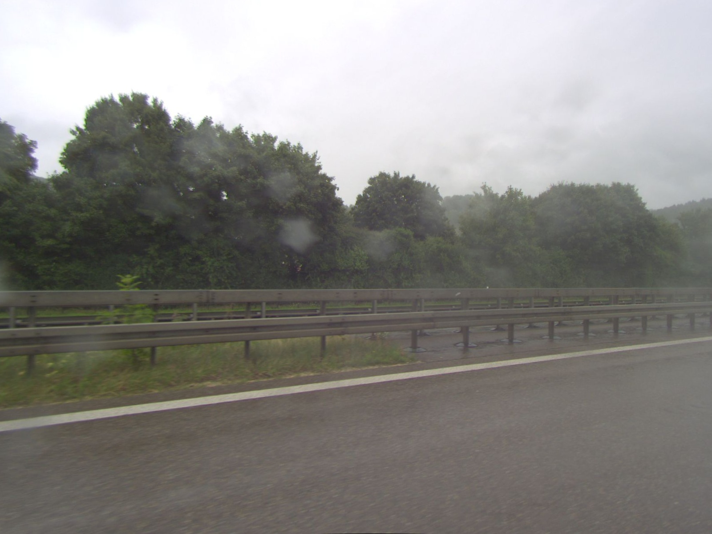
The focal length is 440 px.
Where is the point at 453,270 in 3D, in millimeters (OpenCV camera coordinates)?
(8597, 315, 38257)

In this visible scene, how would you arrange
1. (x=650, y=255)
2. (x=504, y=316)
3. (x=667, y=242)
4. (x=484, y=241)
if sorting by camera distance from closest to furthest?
(x=504, y=316)
(x=484, y=241)
(x=650, y=255)
(x=667, y=242)

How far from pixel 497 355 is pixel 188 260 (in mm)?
24524

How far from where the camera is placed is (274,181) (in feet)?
97.6

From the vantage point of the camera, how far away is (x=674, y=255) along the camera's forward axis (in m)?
54.9

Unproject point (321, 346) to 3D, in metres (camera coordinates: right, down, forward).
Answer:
(-0.57, 1.31, 7.46)

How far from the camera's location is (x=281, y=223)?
2903cm

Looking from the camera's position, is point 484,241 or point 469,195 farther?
point 469,195

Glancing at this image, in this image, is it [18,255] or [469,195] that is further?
[469,195]

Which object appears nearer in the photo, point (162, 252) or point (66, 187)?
point (66, 187)

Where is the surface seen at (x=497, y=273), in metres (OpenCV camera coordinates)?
(13.14, 0.62, 39.96)

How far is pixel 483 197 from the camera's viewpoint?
43.8 metres

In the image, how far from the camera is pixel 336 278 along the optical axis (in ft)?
108

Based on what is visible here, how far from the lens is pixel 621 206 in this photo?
4808 centimetres

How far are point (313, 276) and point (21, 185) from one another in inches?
690

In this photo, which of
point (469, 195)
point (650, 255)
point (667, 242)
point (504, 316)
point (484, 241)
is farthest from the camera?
point (667, 242)

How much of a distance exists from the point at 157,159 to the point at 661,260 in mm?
55861

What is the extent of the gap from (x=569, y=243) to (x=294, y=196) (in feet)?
103

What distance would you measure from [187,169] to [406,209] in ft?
71.7

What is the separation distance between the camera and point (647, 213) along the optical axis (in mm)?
48651

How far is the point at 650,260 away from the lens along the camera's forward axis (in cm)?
5287

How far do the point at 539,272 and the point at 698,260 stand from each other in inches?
1396

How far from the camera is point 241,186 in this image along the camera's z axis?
2889 cm
